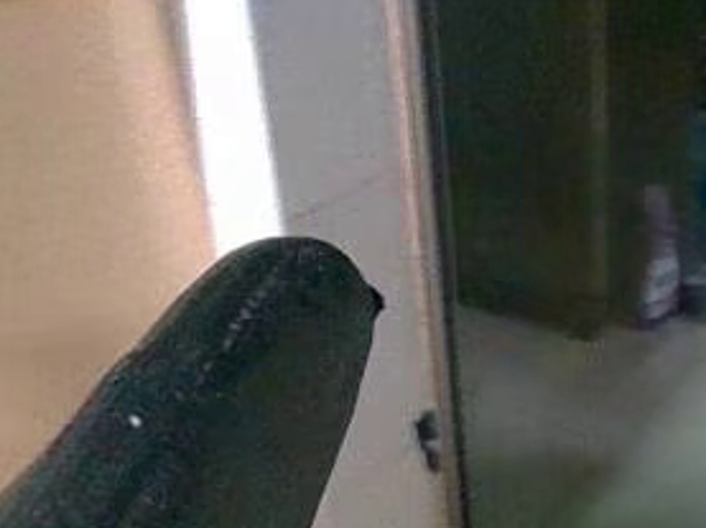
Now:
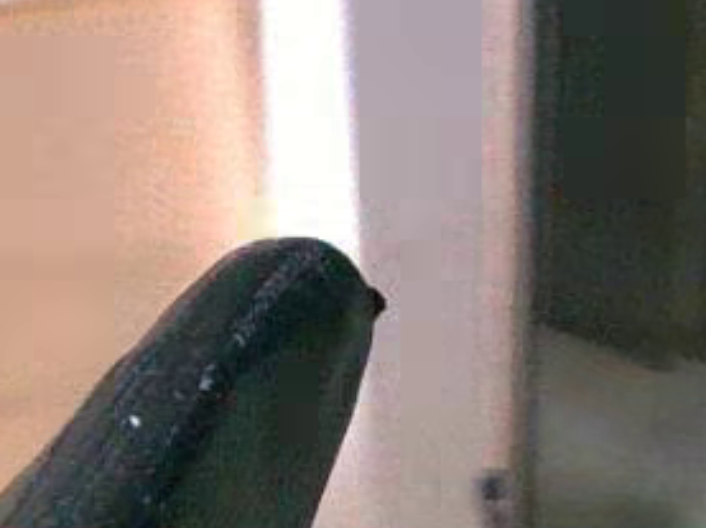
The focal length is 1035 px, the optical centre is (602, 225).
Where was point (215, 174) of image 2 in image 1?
[143, 153]
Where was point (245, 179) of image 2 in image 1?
[171, 156]
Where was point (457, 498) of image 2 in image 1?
[394, 447]
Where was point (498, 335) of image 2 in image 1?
[419, 292]
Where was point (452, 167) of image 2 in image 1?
[361, 137]
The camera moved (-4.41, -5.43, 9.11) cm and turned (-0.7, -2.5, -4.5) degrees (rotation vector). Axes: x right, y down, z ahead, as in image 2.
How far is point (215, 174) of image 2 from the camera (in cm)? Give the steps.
Same point in image 1: (143, 153)
Lens distortion: small
Without the rotation = (143, 153) rotated by (0.7, 2.5, 4.5) degrees = (203, 108)
Parallax in y = 108 − 174 = -66 px
Pixels from centre = 108 − 225 = -117 px
Depth = (focal length × move down − pixels from centre × move ahead) / parallax = (1035 × (-5.43) − (-117) × 9.11) / (-66) = (-5620.05 − (-1065.87)) / (-66) = -4554.18 / (-66) = 69.0 cm
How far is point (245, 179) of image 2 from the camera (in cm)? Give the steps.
Same point in image 1: (171, 156)
Lens distortion: small
Without the rotation = (171, 156) rotated by (0.7, 2.5, 4.5) degrees = (230, 113)
Parallax in y = 113 − 179 = -66 px
Pixels from centre = 113 − 225 = -112 px
Depth = (focal length × move down − pixels from centre × move ahead) / parallax = (1035 × (-5.43) − (-112) × 9.11) / (-66) = (-5620.05 − (-1020.32)) / (-66) = -4599.73 / (-66) = 69.7 cm
